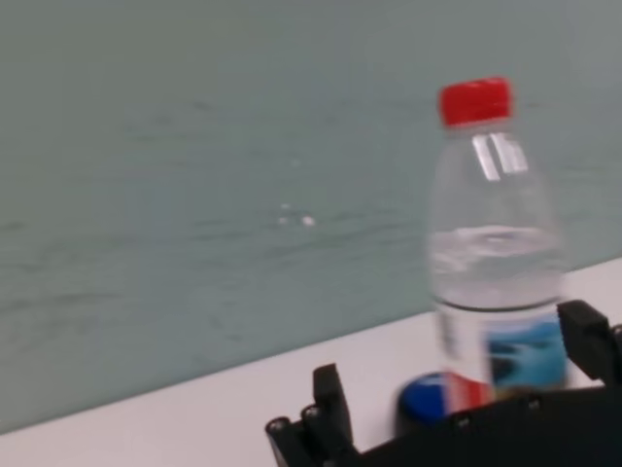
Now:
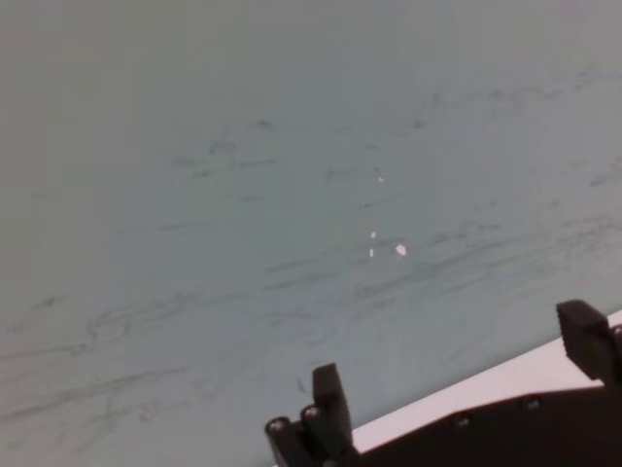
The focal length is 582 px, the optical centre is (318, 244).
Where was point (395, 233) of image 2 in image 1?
[303, 206]
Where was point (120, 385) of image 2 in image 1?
[61, 302]
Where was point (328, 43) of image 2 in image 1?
[258, 46]
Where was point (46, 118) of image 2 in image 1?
[19, 82]
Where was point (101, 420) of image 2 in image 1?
[42, 328]
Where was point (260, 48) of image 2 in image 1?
[201, 44]
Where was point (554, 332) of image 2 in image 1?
[435, 305]
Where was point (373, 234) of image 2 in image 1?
[284, 205]
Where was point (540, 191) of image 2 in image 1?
[432, 186]
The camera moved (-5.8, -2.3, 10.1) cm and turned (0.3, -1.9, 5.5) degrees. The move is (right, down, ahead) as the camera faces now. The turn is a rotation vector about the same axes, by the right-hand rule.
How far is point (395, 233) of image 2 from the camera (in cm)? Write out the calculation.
Same point in image 1: (303, 206)
Lens distortion: small
With the camera's turn undone = (303, 206) rotated by (-0.3, 1.9, -5.5) degrees = (319, 210)
Shift in x = 319 − 395 = -76 px
Pixels from centre = 319 − 318 = 1 px
Depth = (focal length × move right − pixels from centre × move ahead) / shift = (582 × (-5.8) − 1 × 10.1) / (-76) = (-3375.6 − 10.1) / (-76) = -3385.7 / (-76) = 44.5 cm
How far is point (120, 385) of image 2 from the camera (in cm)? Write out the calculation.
Same point in image 1: (61, 302)
Lens distortion: small
With the camera's turn undone = (61, 302) rotated by (-0.3, 1.9, -5.5) degrees = (90, 327)
Shift in y = 327 − 385 = -58 px
Pixels from centre = 327 − 244 = 83 px
Depth = (focal length × move down − pixels from centre × move ahead) / shift = (582 × (-2.3) − 83 × 10.1) / (-58) = (-1338.6 − 838.3) / (-58) = -2176.9 / (-58) = 37.5 cm
